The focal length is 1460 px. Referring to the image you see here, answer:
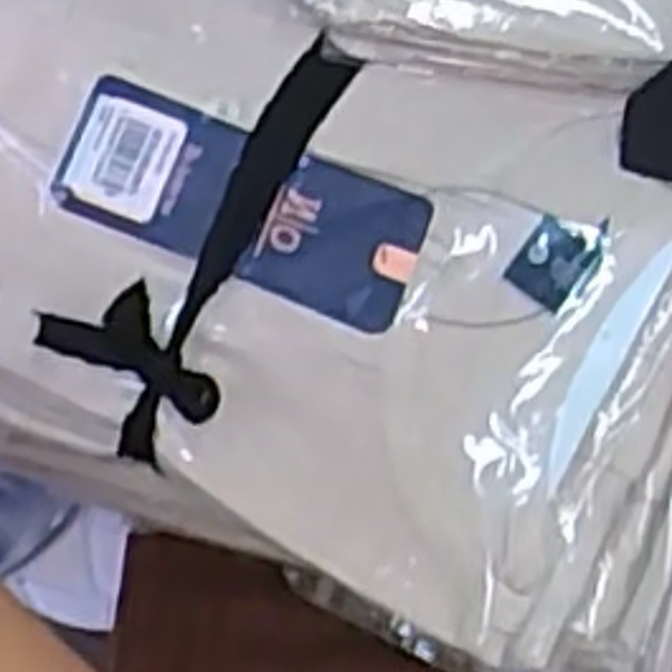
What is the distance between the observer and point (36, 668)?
1.312 feet

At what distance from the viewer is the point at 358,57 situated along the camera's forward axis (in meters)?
0.477

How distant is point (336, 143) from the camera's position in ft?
1.537

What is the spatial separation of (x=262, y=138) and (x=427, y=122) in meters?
0.053

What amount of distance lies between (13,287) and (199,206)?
0.067 m

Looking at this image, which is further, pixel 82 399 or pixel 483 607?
pixel 82 399

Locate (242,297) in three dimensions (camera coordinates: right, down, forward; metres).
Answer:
(-0.030, -0.012, 0.471)

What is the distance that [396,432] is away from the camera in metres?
0.453

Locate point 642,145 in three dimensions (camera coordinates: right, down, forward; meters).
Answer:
(0.098, -0.060, 0.455)

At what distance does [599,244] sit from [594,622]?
12.0 centimetres

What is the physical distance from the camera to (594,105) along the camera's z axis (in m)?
0.475

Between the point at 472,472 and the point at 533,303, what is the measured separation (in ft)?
0.180

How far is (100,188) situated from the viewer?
1.574 feet

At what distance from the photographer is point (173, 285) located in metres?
0.475

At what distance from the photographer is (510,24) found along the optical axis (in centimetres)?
46.3

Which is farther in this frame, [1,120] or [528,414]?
[1,120]

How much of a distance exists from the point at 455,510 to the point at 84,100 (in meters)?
0.178

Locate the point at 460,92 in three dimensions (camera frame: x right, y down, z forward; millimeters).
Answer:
(41, -81, 479)

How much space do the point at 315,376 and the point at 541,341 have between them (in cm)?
7.2

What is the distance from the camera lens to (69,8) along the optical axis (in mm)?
490
